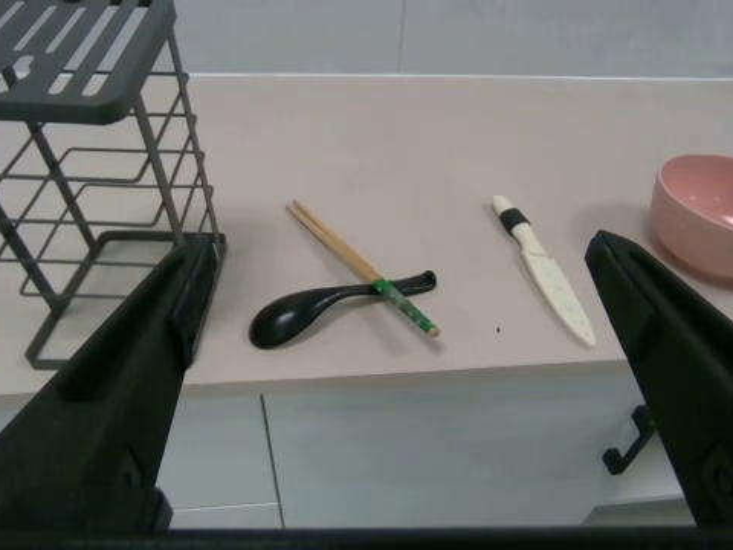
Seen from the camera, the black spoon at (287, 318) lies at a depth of 37.7 centimeters.
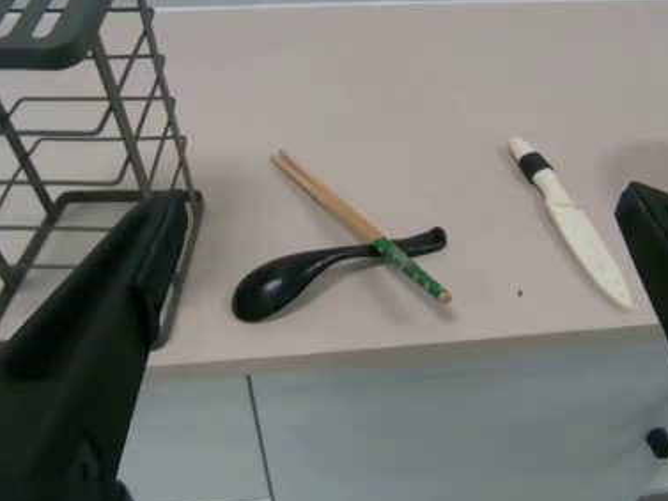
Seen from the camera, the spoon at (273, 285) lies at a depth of 38.4 centimeters.
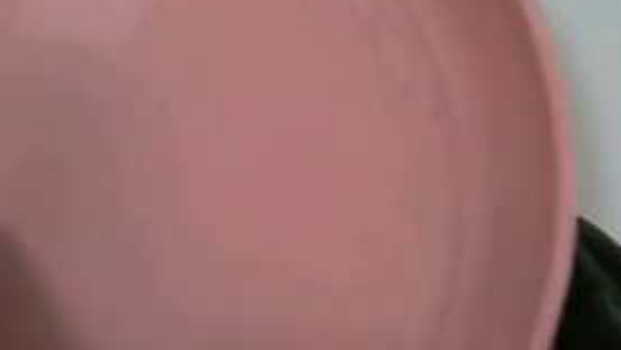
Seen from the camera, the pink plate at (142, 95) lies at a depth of 13.2 centimeters.
